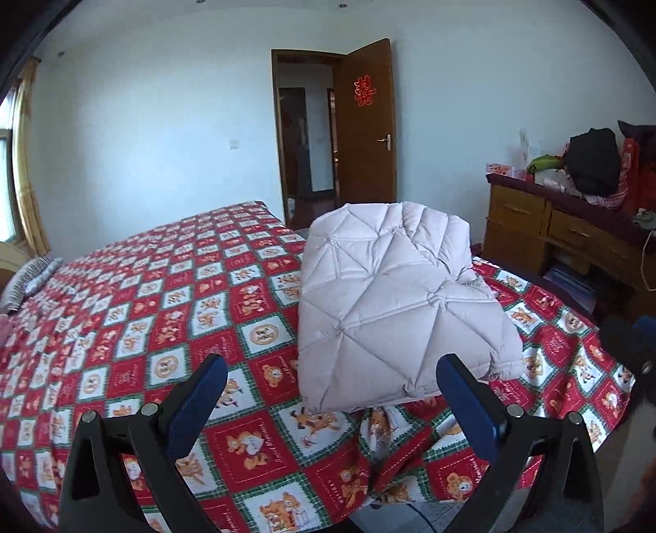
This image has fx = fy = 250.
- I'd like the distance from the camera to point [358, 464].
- 22.3cm
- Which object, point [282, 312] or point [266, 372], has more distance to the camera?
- point [282, 312]
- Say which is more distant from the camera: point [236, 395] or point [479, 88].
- point [479, 88]
